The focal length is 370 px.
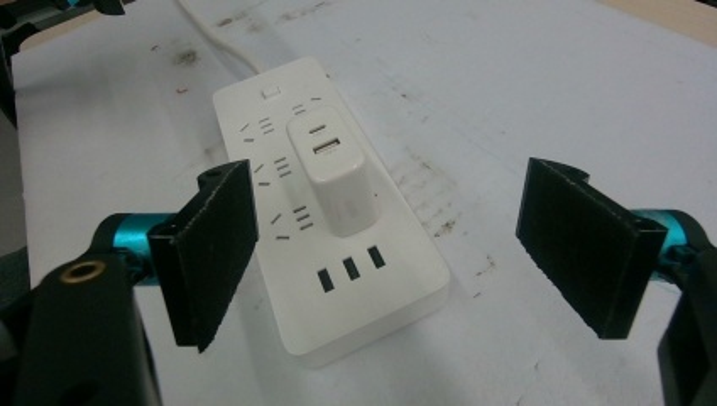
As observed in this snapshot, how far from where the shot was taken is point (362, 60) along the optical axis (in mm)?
329

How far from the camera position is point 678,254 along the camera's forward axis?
7.5cm

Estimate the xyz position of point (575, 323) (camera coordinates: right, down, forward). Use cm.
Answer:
(10.8, 6.0, 18.2)

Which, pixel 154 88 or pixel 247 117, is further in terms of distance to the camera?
pixel 154 88

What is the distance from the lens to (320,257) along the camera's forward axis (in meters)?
0.19

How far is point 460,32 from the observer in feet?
1.09

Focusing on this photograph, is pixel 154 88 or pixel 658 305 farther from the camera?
pixel 154 88

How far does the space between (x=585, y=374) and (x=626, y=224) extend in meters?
0.13

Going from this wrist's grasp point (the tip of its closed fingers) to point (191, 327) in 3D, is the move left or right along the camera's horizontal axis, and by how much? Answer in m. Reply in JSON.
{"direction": "left", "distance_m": 0.043}

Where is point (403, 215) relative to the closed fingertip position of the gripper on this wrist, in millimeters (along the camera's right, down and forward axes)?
(15, 0, 84)

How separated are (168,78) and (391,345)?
32.6 cm

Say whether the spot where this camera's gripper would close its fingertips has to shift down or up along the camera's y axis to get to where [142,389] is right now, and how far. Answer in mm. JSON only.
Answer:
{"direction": "down", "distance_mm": 17}

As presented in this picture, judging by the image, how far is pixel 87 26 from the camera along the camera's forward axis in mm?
447

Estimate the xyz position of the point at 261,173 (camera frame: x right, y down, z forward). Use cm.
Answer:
(-6.0, -1.8, 22.9)

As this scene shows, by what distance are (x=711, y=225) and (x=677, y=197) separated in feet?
0.07

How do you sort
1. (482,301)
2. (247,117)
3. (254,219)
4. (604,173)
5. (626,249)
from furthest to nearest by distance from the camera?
(247,117) → (604,173) → (482,301) → (254,219) → (626,249)

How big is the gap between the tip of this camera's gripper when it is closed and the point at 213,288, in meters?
0.05

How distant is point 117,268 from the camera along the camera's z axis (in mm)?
68

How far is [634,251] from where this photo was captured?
72 mm

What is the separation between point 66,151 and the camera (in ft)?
1.04

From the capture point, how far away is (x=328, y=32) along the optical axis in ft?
1.19

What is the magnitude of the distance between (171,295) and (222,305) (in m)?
0.01

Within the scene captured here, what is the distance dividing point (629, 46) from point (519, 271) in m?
0.23

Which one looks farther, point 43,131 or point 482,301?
point 43,131

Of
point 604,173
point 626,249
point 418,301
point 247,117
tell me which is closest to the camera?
point 626,249

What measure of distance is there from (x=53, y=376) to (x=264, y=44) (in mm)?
371

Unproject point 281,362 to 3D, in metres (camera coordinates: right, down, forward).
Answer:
(-0.040, 0.084, 0.191)
